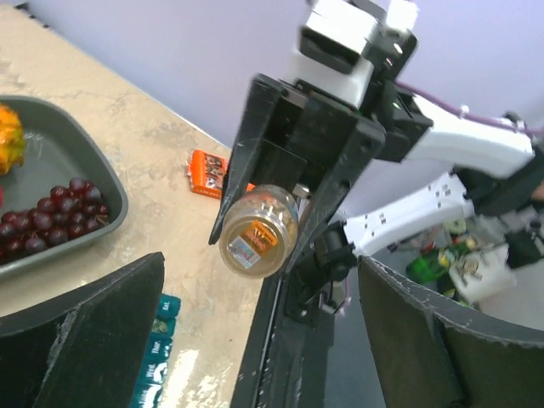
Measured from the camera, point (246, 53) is 0.70 m away.
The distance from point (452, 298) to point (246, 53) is 0.79 m.
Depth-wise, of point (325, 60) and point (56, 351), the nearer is point (56, 351).
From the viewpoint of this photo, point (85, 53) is 0.71 m away.
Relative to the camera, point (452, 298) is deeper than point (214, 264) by 0.29 m.
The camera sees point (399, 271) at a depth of 0.87 m.
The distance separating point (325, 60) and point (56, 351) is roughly 0.21 m.
